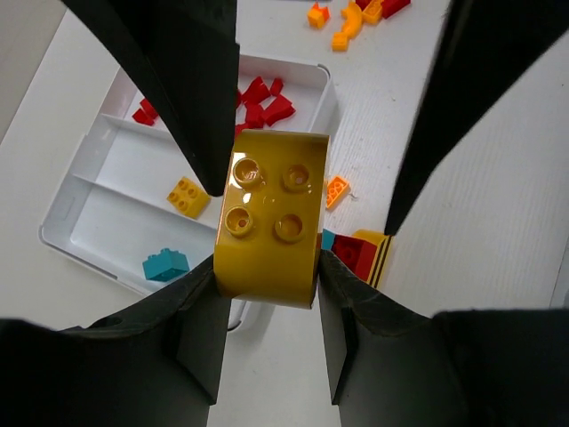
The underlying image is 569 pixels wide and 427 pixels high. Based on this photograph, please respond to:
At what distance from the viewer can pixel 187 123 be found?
11.6 centimetres

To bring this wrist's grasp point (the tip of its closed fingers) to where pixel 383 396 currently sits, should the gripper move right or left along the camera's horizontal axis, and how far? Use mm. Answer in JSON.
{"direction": "right", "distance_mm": 23}

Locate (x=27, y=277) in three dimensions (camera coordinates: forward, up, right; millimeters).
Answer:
(429, -74, -324)

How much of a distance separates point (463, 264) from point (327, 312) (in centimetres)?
22.7

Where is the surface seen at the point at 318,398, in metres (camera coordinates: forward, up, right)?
(0.309, -0.161, 0.028)

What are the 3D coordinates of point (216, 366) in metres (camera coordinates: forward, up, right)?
(0.124, -0.053, -0.025)

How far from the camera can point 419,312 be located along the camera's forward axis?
0.994 feet

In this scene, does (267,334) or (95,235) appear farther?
(95,235)

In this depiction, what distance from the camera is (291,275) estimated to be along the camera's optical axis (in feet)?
0.350

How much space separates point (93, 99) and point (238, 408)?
427mm

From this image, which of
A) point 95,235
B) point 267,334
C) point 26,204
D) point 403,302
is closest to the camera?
point 403,302

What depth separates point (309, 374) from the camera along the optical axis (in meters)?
0.316

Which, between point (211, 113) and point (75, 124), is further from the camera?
point (75, 124)

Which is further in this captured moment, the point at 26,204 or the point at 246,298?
the point at 26,204

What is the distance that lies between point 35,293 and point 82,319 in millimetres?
82

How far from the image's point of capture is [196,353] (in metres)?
0.099

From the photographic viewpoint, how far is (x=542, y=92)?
31.5 centimetres

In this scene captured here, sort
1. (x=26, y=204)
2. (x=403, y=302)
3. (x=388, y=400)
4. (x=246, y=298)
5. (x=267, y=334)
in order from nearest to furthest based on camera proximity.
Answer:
(x=388, y=400) < (x=246, y=298) < (x=403, y=302) < (x=267, y=334) < (x=26, y=204)

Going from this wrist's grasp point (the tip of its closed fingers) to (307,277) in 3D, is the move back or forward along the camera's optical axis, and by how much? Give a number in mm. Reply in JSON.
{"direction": "back", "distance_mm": 44}

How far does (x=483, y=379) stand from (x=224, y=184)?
129 mm

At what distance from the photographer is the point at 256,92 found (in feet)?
1.242

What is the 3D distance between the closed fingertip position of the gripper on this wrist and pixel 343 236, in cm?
16.4

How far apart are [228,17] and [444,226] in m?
0.261

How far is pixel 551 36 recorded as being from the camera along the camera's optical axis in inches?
2.37

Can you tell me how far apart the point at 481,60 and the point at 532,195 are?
290 mm

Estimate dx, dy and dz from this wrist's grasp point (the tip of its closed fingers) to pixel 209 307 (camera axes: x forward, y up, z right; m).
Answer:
(-0.036, -0.013, -0.020)

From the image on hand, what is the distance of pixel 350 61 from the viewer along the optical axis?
0.375 meters
